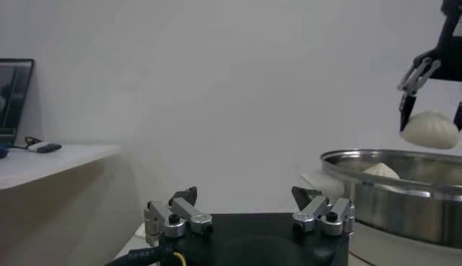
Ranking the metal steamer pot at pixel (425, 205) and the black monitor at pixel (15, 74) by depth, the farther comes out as the black monitor.
